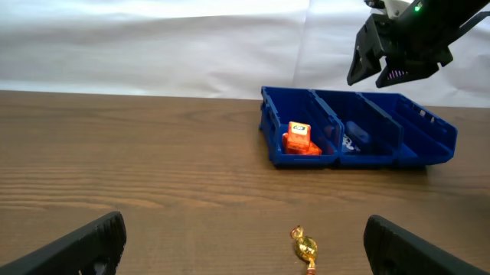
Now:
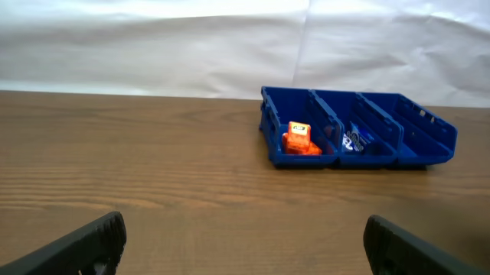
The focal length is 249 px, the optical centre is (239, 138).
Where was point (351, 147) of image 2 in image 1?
[351, 147]
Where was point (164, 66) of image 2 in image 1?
[164, 66]
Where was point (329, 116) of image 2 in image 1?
[329, 116]
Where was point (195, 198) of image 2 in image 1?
[195, 198]
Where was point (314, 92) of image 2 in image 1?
[314, 92]
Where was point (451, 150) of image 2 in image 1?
[451, 150]
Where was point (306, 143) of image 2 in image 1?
[306, 143]
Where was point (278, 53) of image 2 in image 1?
[278, 53]
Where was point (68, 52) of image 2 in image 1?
[68, 52]
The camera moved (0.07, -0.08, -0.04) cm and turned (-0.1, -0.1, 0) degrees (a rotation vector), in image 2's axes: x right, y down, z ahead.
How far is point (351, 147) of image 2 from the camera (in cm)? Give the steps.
Same point in image 1: (351, 147)
Lens distortion: small
Corrected for the turn = (351, 147) rotated by (0.1, 0.1, 0) degrees = (352, 147)
Disparity in x = 352 − 351 = 1 px, too small to triangulate
Depth by eye ≈ 42.3 cm
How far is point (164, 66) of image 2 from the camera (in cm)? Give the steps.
Same point in image 1: (164, 66)
Lens distortion: small
Corrected for the turn = (164, 66) rotated by (0.1, 0.1, 0) degrees = (164, 66)
Disparity in x = 164 − 164 = 0 px, too small to triangulate
Depth by eye ≈ 56.0 cm
